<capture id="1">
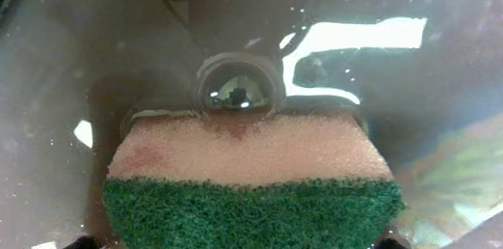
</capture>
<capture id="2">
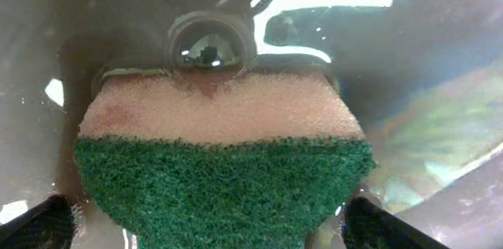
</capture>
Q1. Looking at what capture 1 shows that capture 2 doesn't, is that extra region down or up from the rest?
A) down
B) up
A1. B

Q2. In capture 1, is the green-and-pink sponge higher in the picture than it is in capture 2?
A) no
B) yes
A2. A

